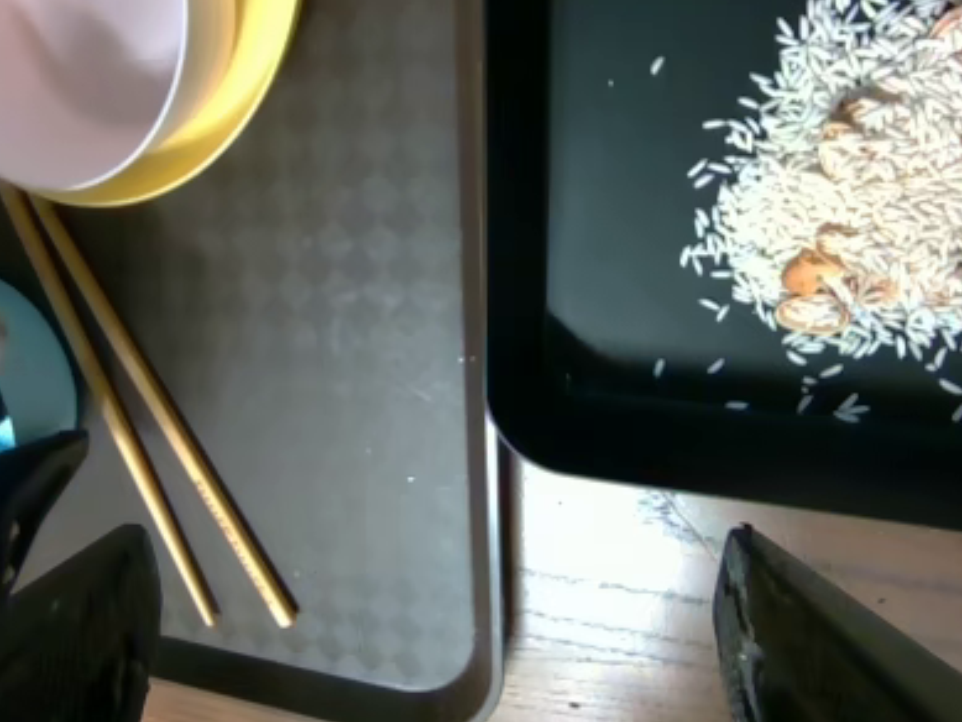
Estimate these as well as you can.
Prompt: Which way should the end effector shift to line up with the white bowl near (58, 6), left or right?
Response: left

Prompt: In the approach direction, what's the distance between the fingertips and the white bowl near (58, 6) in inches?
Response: 9.4

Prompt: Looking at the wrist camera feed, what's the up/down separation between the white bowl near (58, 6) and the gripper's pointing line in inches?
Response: up 1.9

